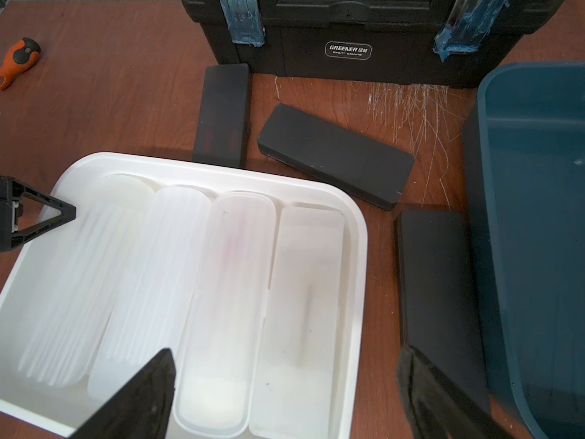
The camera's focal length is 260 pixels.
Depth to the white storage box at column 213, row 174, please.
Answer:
0.280 m
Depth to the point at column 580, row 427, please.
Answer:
0.244 m
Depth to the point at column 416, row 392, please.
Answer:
0.091 m
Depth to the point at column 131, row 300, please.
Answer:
0.274 m
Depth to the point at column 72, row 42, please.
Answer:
0.458 m
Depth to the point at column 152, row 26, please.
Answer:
0.457 m
